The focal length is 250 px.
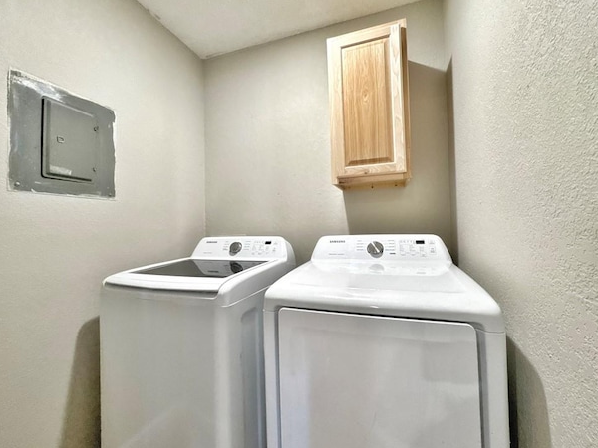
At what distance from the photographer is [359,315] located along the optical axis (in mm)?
707

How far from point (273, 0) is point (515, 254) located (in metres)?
1.67

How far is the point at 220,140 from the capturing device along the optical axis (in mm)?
1864

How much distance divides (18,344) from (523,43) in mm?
1784

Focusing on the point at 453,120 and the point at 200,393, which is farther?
the point at 453,120

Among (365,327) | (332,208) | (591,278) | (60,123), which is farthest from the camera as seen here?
(332,208)

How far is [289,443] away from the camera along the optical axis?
2.53 feet

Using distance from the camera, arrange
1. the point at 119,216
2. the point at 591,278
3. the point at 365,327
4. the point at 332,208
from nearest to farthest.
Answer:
the point at 591,278, the point at 365,327, the point at 119,216, the point at 332,208

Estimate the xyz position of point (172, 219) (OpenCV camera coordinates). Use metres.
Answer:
(-0.80, -0.03, 1.59)

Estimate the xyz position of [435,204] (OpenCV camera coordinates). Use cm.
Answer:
(77, -11, 143)

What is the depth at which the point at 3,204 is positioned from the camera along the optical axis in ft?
2.80

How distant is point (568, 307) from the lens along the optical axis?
49cm

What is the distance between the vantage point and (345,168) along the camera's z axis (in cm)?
130

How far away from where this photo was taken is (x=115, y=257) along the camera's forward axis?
1230mm

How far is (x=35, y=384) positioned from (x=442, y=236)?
6.27ft

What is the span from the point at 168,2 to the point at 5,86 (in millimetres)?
965

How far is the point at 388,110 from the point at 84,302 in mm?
1649

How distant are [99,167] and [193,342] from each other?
0.93m

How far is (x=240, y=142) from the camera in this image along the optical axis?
5.95 feet

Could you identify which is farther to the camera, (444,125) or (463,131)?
(444,125)

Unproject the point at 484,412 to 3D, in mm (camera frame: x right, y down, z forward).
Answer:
(455, 461, 627)

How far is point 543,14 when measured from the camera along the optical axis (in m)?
0.53

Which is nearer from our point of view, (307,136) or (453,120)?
(453,120)
